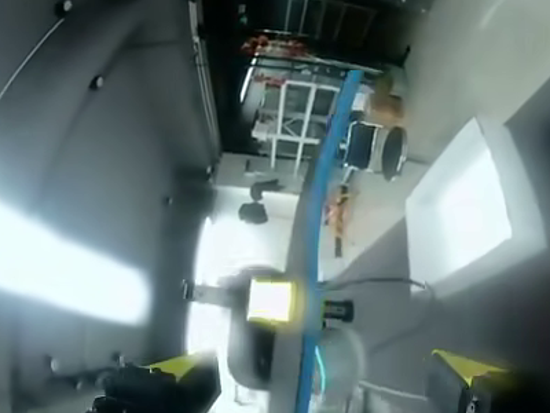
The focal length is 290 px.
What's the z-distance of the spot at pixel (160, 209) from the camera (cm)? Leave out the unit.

450.1

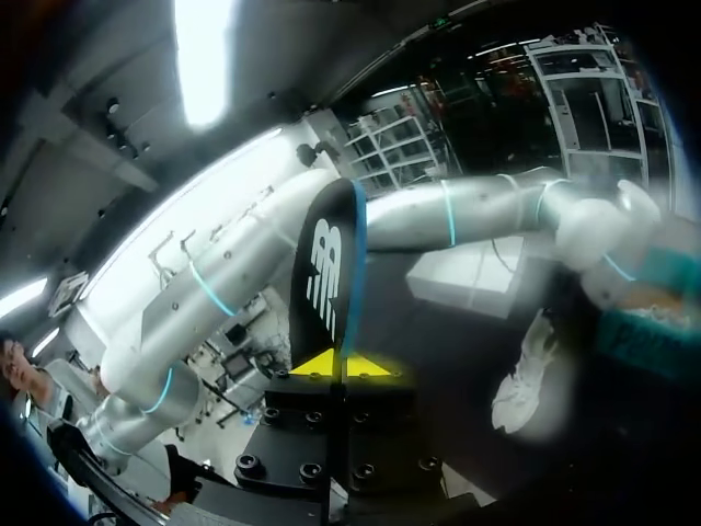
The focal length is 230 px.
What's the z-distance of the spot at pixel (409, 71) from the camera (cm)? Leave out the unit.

277.1

